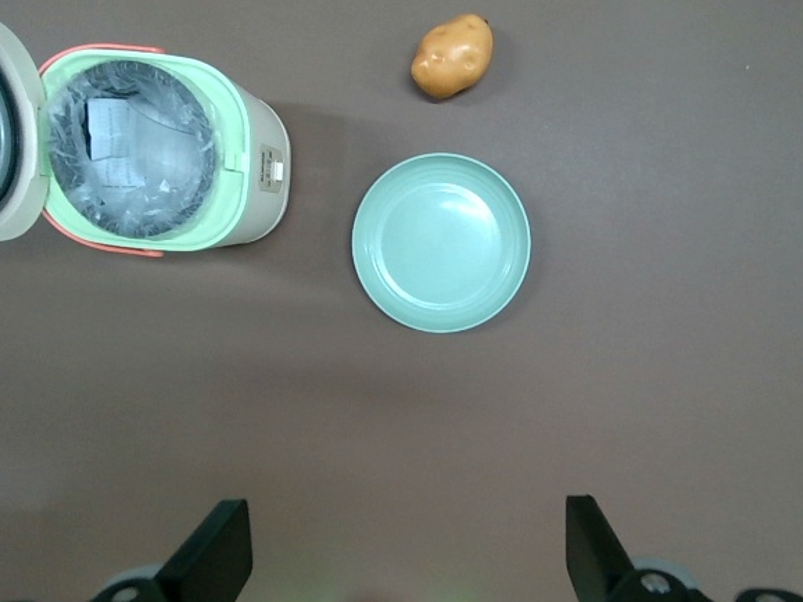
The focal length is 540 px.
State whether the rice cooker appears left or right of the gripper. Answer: Going by the photo, left.
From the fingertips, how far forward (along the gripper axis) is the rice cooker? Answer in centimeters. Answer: Close to 29.4 cm.
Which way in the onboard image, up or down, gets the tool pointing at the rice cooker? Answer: Needs to go up.
